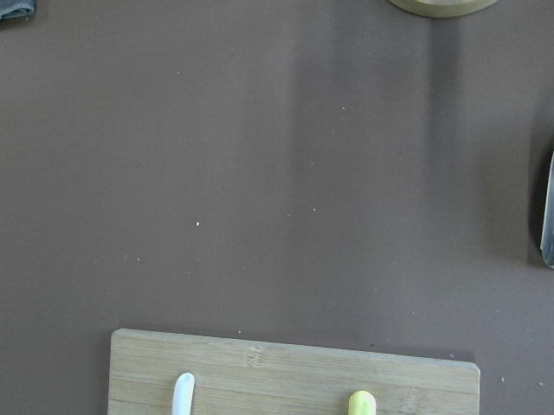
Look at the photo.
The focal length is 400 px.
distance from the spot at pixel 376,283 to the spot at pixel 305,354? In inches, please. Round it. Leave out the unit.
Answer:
3
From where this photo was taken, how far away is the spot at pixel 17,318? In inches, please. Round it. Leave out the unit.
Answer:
17
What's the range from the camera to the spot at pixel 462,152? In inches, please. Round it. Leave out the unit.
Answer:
14
